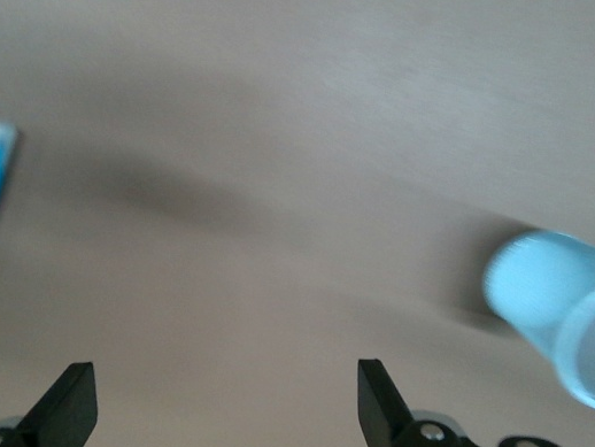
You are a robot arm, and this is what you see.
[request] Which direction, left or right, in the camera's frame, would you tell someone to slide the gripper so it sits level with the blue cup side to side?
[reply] right
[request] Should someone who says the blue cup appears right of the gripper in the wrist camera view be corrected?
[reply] no
